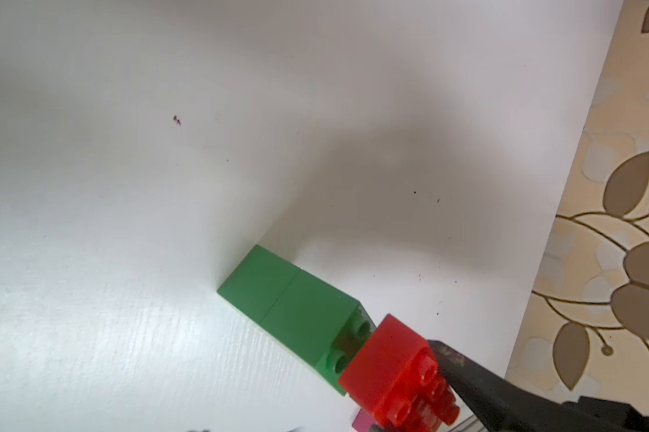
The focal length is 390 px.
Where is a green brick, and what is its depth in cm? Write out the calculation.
Position in the image: (313, 317)
Opposite edges: (281, 341), (328, 284)
Span in the image = sqrt((328 - 281)**2 + (341 - 284)**2) = 74 px
Real span ~ 3.1 cm
Depth = focal length * real span / span in the image = 390 * 3.1 / 74 = 16.3 cm
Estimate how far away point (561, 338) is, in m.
0.690
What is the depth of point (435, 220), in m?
0.345
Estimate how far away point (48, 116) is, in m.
0.130
